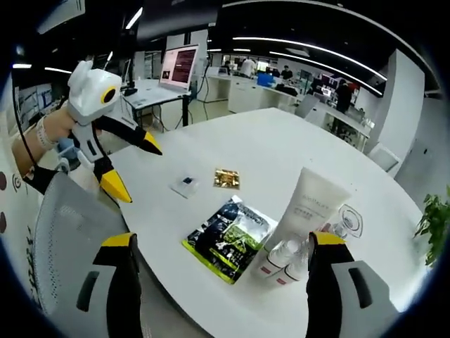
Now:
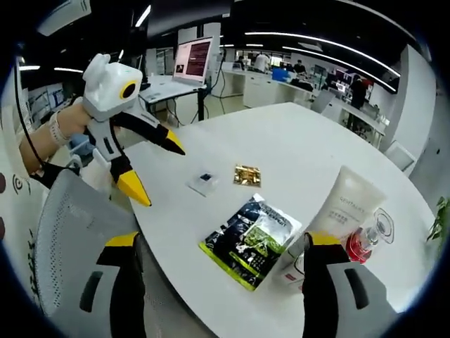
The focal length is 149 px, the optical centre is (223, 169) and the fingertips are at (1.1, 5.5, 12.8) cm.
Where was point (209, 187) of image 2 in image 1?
[191, 190]
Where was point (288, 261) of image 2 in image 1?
[264, 256]
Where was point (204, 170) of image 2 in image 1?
[187, 174]
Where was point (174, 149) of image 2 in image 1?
[152, 150]
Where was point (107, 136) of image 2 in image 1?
[90, 139]
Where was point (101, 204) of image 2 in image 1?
[92, 205]
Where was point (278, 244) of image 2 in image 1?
[255, 241]
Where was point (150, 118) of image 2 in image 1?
[129, 121]
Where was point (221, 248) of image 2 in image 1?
[202, 245]
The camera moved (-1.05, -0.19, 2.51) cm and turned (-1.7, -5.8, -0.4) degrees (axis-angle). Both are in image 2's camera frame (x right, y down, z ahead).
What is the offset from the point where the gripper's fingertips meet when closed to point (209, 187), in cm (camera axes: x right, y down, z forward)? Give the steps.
Match in image 1: (191, 190)
Lens distortion: small
Corrected for the turn = (191, 190) rotated by (1.7, 5.8, 0.4) degrees = (206, 185)
Parallax in x = 206 − 209 = -3 px, too small to triangulate
Estimated depth ≈ 32.4 cm
Right of the camera = (x − centre x) × depth ÷ focal length = (209 − 223) × 32.4 ÷ 149 = -3.0 cm
Down from the camera = (y − centre y) × depth ÷ focal length = (187 − 169) × 32.4 ÷ 149 = 3.9 cm
From the fingertips = (right, down, depth) − fingertips = (-3.0, 3.9, 32.4) − (1.1, 5.5, 12.8) = (-4.1, -1.6, 19.6) cm
Between the fingers? no
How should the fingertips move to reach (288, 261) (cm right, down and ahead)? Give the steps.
Match in image 1: (264, 256)
Lens distortion: too large to triangulate
Estimated depth ≈ 17.2 cm
Right of the camera ≈ 9.6 cm
Down from the camera ≈ 13.4 cm
From the fingertips = (right, down, depth) − fingertips = (9.6, 13.4, 17.2) − (1.1, 5.5, 12.8) = (8.5, 7.9, 4.4) cm
Between the fingers? no
